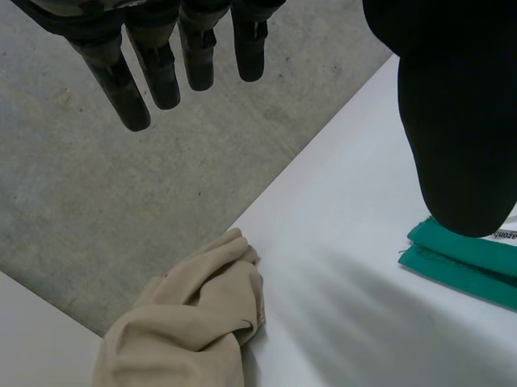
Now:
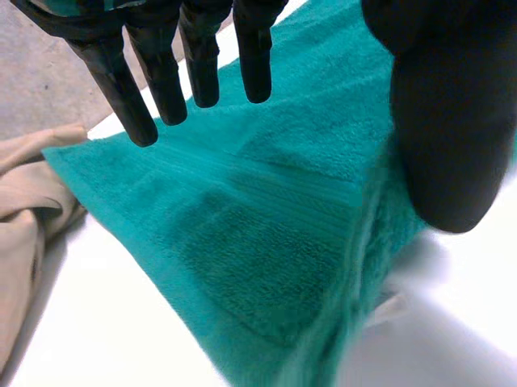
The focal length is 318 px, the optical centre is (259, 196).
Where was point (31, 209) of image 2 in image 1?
[233, 332]
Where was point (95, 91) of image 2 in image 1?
[236, 189]
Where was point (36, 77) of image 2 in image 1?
[193, 187]
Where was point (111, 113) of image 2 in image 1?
[249, 205]
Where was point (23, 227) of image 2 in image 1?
[231, 355]
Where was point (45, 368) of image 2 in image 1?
out of view
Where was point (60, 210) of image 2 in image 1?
[250, 327]
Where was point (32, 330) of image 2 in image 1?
out of view
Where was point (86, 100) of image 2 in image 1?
[229, 198]
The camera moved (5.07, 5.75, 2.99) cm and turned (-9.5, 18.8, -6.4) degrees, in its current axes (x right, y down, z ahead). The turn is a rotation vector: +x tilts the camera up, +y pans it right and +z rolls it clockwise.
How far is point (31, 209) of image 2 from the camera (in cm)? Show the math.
In image 1: (233, 332)
Lens distortion: small
Without the rotation = (233, 332) rotated by (9.5, -18.8, 6.4) degrees = (112, 272)
Disparity in x = 112 - 31 = 81 px
Pixels from centre = 112 - 259 = -147 px
Depth = (focal length * move right - pixels from centre * move ahead) / disparity = (318 * 5.07 - (-147) * 2.99) / 81 = (1612.26 - (-439.53)) / 81 = 2051.79 / 81 = 25.3 cm
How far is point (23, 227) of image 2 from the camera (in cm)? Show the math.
In image 1: (231, 355)
Lens distortion: small
Without the rotation = (231, 355) rotated by (9.5, -18.8, 6.4) degrees = (109, 295)
Disparity in x = 109 - 23 = 86 px
Pixels from centre = 109 - 259 = -150 px
Depth = (focal length * move right - pixels from centre * move ahead) / disparity = (318 * 5.07 - (-150) * 2.99) / 86 = (1612.26 - (-448.5)) / 86 = 2060.76 / 86 = 24.0 cm
